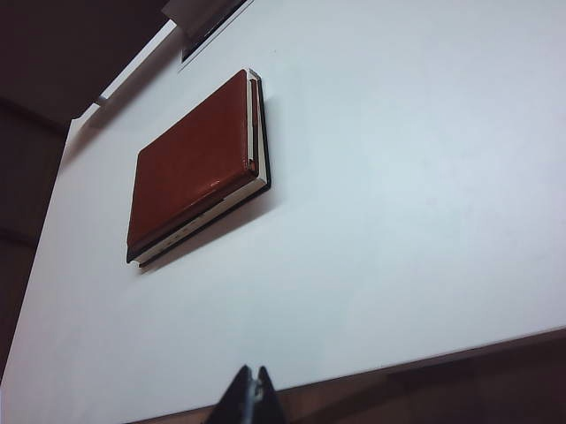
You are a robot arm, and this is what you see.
How far is it from pixel 507,110 over to pixel 456,29, in m? Use a full sentence.
Answer:
Pixel 456,29 lies at a distance from pixel 507,110 of about 0.099 m.
If you stretched a string from pixel 112,215 straight to pixel 216,17, how long would it be, in m? Use a full sentence.
Answer:
A straight line from pixel 112,215 to pixel 216,17 would be 0.381 m long.
Pick the nearer of pixel 456,29 and pixel 437,211. Use a full sentence.
Answer:
Looking at pixel 456,29 and pixel 437,211, the camera sits closer to pixel 437,211.
Pixel 507,110 or pixel 317,219, farther from camera? Use a full sentence.
Answer:
Between pixel 317,219 and pixel 507,110, the one that lies farther from the camera is pixel 317,219.
How far into the scene is pixel 63,252, counting from the camera, in m? Use a full sentence.
Answer:
Pixel 63,252 lies at roughly 0.785 m from the camera.
Estimate the distance from the camera to pixel 216,17. Give it in m. Use a full sentence.
Answer:
Relative to the camera, pixel 216,17 sits at a depth of 0.689 m.
What's the depth to pixel 112,215, in m? Use a full sentence.
Answer:
The estimated depth of pixel 112,215 from the camera is 0.687 m.
